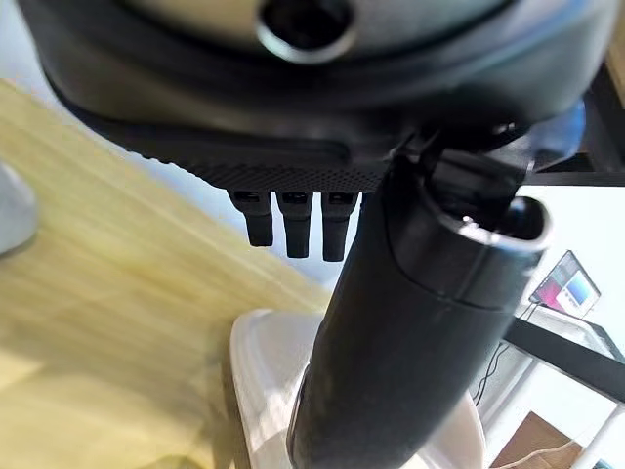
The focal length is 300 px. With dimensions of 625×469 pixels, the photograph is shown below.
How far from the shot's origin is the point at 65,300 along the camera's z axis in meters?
0.163

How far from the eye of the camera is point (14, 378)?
0.357 feet

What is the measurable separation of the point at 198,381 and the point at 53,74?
17.0cm

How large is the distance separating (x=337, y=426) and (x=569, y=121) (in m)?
0.086

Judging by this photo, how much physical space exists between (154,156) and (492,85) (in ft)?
0.205

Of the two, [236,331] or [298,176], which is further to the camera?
[236,331]

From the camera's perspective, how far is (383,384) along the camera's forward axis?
0.068 meters

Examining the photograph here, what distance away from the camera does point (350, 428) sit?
78 mm

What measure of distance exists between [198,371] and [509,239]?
0.189 metres

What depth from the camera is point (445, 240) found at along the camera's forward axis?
50mm

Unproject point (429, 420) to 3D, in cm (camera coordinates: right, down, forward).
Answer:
(2.5, 4.2, 7.1)

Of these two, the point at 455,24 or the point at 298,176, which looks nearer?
the point at 455,24

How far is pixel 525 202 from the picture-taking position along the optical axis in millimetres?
58

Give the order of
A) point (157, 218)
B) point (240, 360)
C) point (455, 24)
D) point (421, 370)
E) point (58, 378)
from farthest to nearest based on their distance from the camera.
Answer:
point (157, 218) > point (240, 360) > point (58, 378) > point (421, 370) > point (455, 24)

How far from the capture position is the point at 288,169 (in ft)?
0.248

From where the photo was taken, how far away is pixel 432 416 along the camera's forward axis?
7.1 centimetres

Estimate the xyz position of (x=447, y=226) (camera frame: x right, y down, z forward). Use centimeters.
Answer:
(2.0, -0.3, 4.9)

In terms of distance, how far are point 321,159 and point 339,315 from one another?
0.122 ft

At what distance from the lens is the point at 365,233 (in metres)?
0.064

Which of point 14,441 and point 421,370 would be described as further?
point 14,441

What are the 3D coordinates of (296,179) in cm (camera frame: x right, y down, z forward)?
(-0.8, -1.8, 8.0)

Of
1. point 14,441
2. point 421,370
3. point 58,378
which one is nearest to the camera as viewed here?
point 421,370

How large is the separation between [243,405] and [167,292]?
11.5cm
